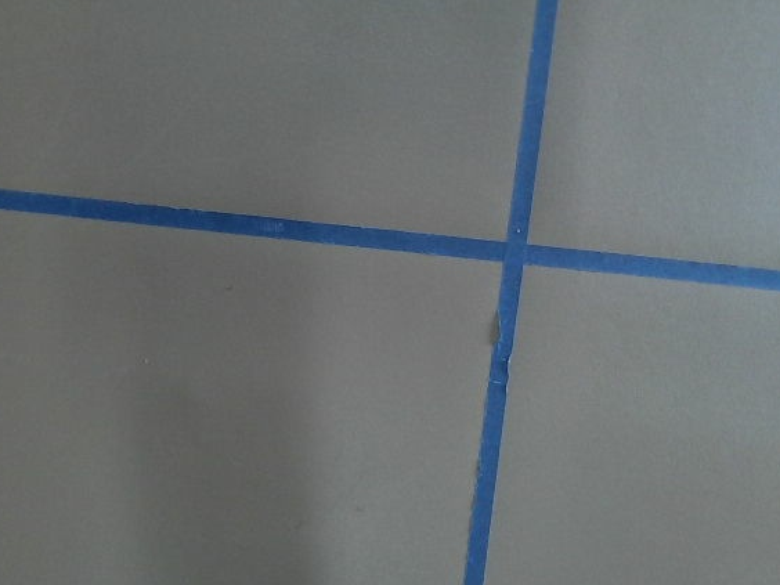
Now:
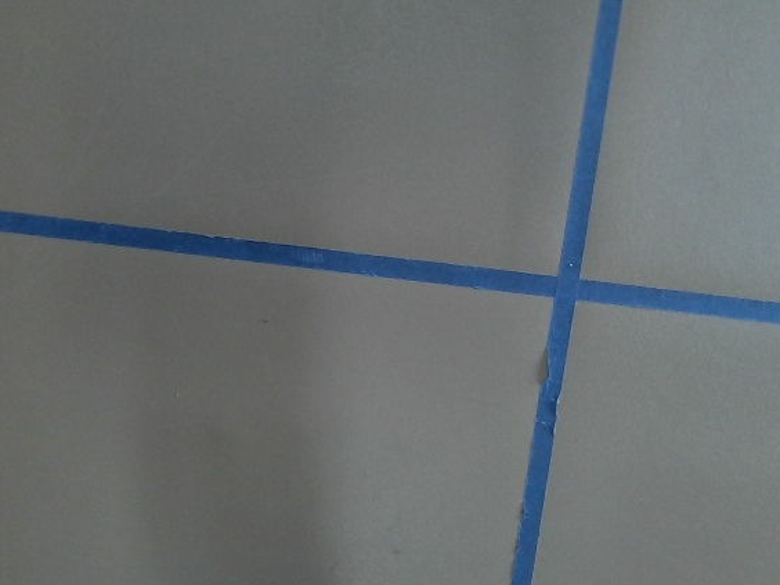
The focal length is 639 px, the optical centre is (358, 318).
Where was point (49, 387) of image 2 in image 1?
[23, 356]
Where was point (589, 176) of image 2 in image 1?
[533, 146]
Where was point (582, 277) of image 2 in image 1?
[529, 242]
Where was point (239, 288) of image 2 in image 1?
[204, 257]
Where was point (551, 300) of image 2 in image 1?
[500, 265]
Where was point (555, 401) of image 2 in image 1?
[506, 361]
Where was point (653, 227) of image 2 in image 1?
[595, 194]
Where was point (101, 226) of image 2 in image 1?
[72, 200]
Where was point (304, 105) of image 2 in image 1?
[264, 83]
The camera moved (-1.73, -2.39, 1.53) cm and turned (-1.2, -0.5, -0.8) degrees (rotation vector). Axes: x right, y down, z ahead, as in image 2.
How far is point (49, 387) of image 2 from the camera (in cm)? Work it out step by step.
Same point in image 1: (23, 356)
Lens distortion: small
Without the rotation = (23, 356) rotated by (1.2, 0.5, 0.8) degrees = (30, 338)
Disparity in y = 338 − 387 = -49 px
Pixels from centre = 338 − 318 = 20 px
Depth = (focal length × move down − pixels from centre × move ahead) ÷ disparity = (639 × (-2.39) − 20 × 1.53) ÷ (-49) = (-1527.21 − 30.6) ÷ (-49) = -1557.81 ÷ (-49) = 31.8 cm
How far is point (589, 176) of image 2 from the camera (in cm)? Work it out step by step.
Same point in image 1: (533, 146)
Lens distortion: small
Without the rotation = (533, 146) rotated by (1.2, 0.5, 0.8) degrees = (543, 134)
Disparity in x = 543 − 589 = -46 px
Pixels from centre = 543 − 358 = 185 px
Depth = (focal length × move right − pixels from centre × move ahead) ÷ disparity = (639 × (-1.73) − 185 × 1.53) ÷ (-46) = (-1105.47 − 283.05) ÷ (-46) = -1388.52 ÷ (-46) = 30.2 cm
